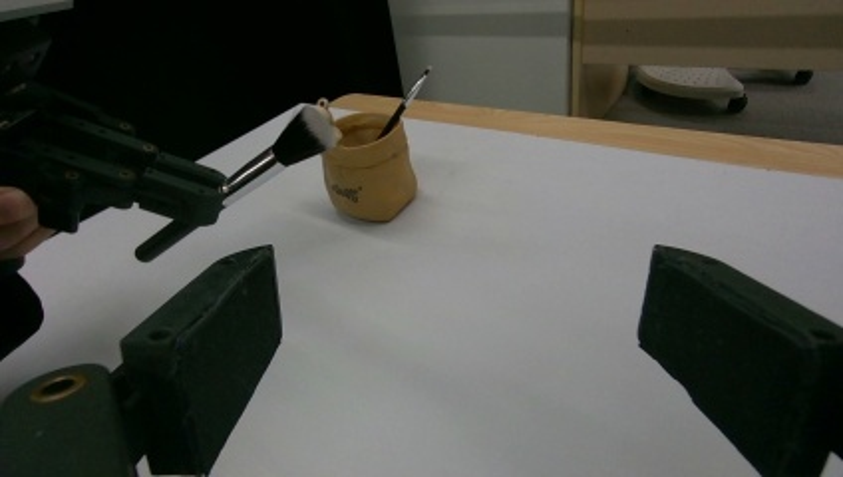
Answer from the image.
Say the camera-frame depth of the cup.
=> about 359 millimeters
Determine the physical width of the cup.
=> about 78 millimeters
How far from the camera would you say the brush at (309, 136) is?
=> about 225 millimeters
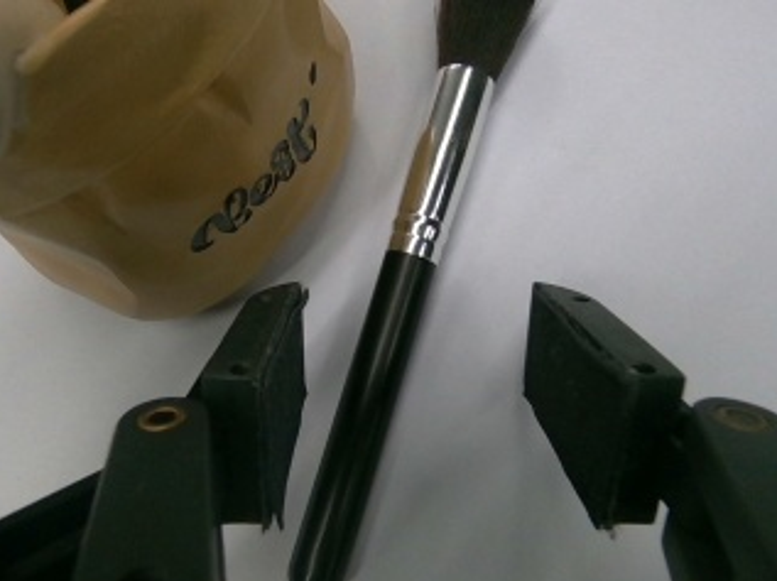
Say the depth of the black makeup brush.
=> about 119 millimeters
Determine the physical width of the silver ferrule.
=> about 12 millimeters
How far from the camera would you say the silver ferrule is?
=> about 119 millimeters
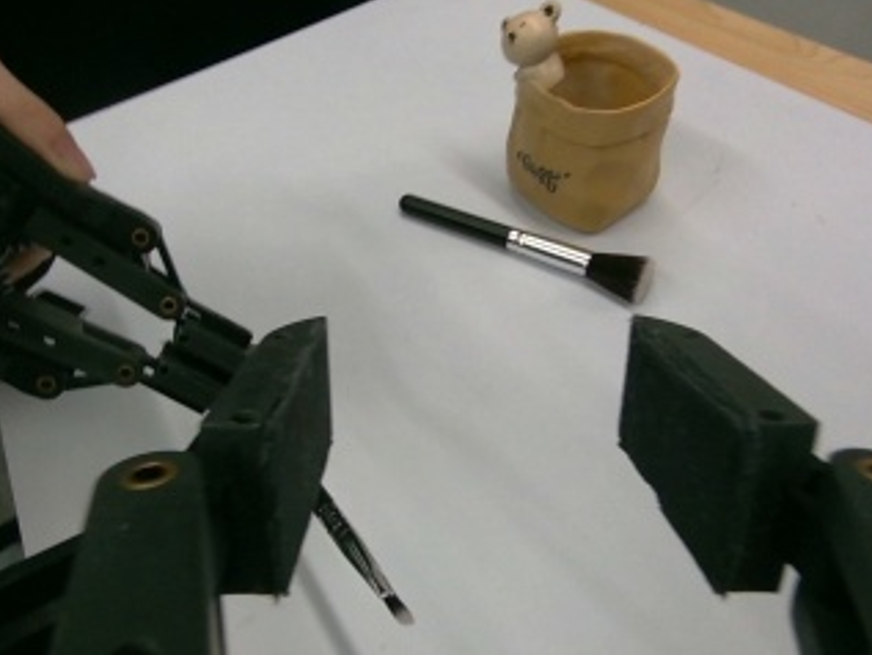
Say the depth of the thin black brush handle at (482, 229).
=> about 330 millimeters
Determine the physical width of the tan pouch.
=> about 74 millimeters
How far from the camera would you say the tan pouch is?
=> about 274 millimeters
